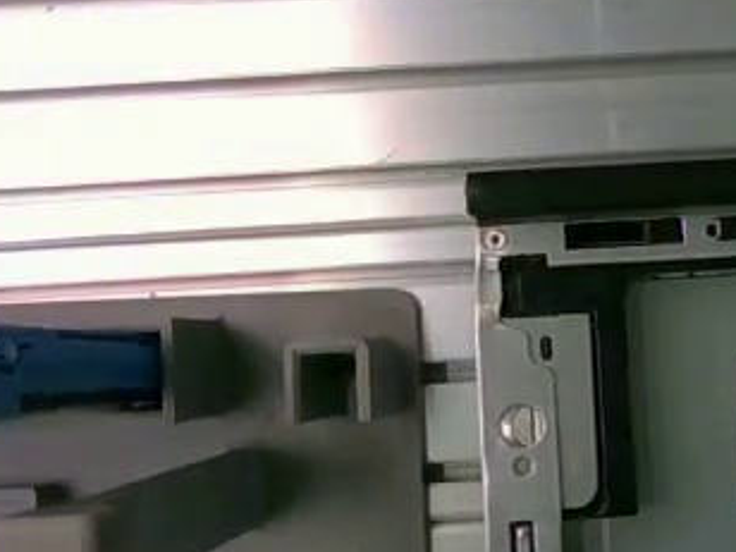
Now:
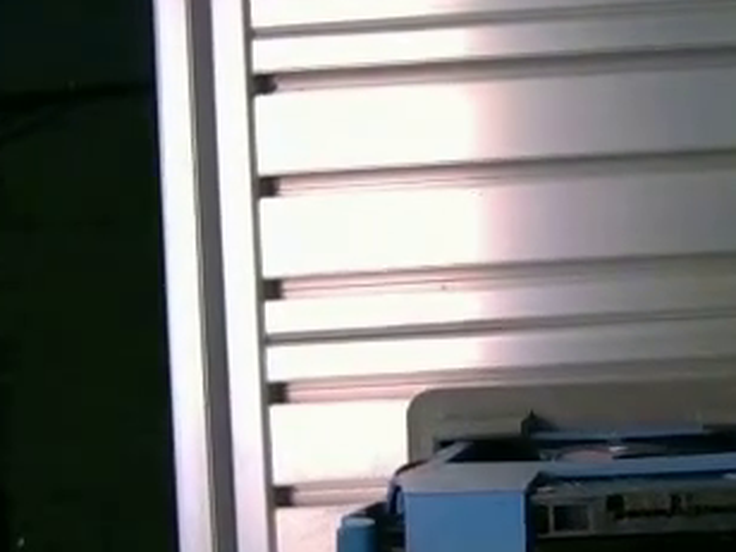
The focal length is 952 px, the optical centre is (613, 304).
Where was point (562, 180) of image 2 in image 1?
[24, 112]
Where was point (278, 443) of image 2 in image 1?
out of view
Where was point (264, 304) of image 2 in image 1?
out of view
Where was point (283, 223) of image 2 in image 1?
out of view
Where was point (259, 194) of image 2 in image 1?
out of view
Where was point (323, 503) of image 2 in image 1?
out of view
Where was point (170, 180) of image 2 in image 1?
out of view
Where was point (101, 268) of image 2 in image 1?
out of view
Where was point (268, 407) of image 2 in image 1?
out of view
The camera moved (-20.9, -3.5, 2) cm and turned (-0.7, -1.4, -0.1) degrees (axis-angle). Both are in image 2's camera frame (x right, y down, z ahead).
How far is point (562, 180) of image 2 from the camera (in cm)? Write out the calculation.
In image 1: (24, 112)
Lens distortion: too large to triangulate
Estimated depth ~ 36.3 cm
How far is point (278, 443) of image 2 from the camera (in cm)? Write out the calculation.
In image 1: out of view, so can't triangulate
Estimated depth ~ 36.2 cm
